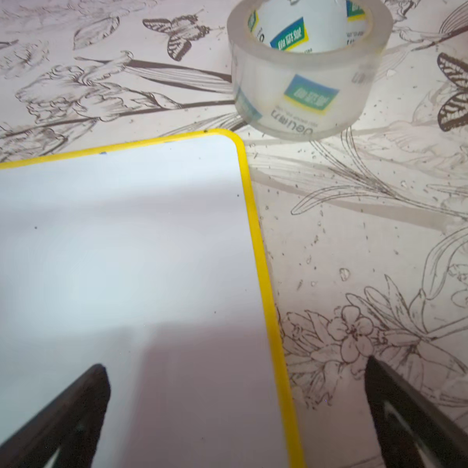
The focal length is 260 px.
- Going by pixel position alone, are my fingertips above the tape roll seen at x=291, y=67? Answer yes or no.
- No
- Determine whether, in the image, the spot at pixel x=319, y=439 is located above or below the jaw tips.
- Below
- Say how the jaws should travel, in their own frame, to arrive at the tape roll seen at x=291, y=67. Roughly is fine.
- Right by 3 centimetres; up by 10 centimetres; forward by 11 centimetres
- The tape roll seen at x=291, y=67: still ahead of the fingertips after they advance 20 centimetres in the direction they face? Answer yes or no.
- No
